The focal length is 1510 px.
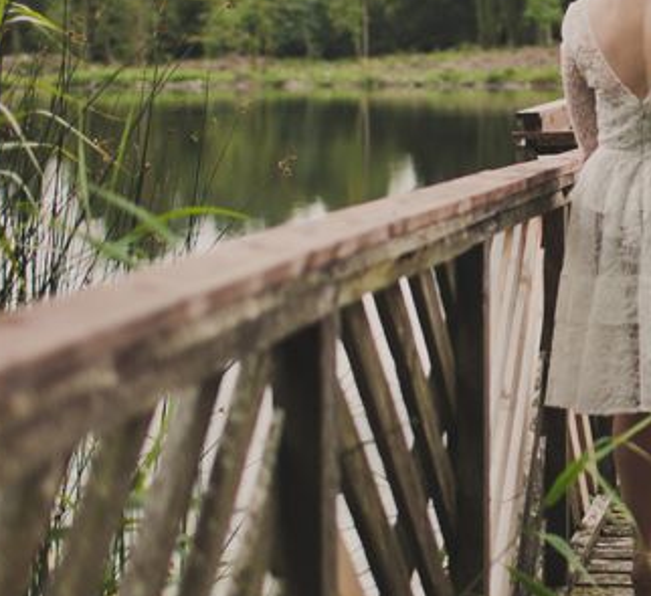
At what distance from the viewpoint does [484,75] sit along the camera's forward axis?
59493mm

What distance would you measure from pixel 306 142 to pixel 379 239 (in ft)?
89.2

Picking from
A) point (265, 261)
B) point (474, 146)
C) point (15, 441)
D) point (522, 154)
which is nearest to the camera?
point (15, 441)

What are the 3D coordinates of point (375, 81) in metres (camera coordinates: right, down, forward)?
(1.99, -8.78, 60.87)

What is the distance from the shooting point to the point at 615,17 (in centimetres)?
313

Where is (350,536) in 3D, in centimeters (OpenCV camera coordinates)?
(13, 114, 736)

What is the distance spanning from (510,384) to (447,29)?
2851 inches

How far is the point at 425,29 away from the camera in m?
74.4

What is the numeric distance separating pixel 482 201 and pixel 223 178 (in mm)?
12388

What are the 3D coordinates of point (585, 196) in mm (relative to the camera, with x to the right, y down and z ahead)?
(567, -220, 3250)

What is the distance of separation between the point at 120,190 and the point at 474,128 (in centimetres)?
3002

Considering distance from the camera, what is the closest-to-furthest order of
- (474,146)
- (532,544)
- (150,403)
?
(150,403) < (532,544) < (474,146)

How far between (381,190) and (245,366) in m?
17.9

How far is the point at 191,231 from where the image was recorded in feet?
9.26

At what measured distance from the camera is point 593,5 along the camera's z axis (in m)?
3.17

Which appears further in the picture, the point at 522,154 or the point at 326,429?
the point at 522,154

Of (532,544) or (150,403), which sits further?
(532,544)

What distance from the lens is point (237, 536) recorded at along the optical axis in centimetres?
425

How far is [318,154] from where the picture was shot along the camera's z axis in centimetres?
2689

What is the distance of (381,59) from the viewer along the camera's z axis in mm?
68878

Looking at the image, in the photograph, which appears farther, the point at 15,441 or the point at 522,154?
the point at 522,154

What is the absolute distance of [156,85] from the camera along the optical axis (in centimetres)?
313

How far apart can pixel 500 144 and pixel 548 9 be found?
3522 centimetres
